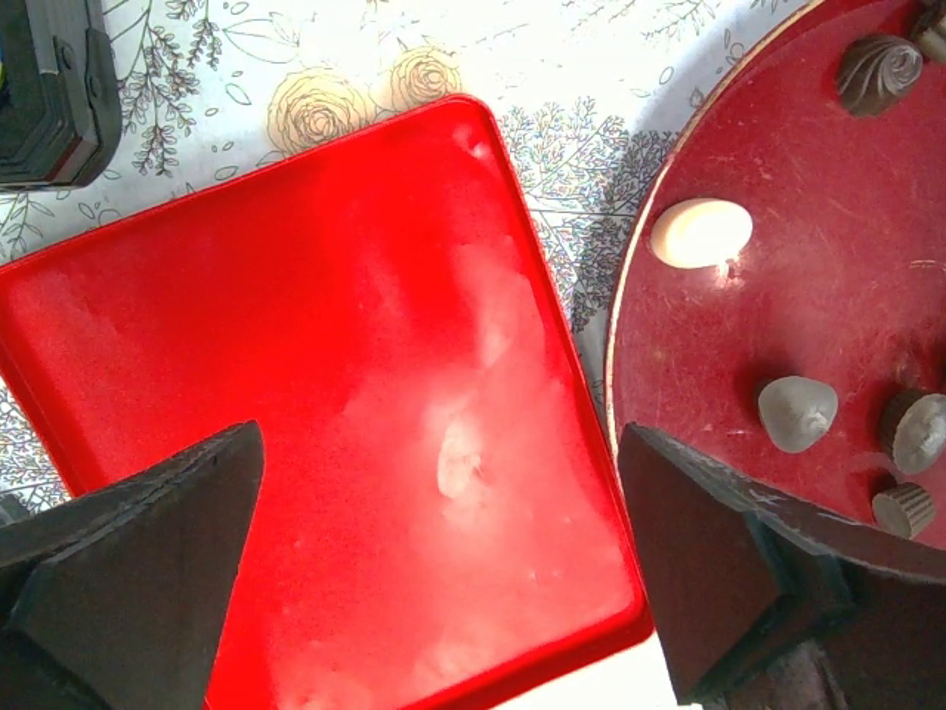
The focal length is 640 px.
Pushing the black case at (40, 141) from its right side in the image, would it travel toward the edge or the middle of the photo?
the edge
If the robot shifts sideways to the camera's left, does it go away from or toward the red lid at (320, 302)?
toward
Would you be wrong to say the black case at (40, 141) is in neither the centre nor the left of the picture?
yes
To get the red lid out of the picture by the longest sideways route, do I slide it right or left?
right
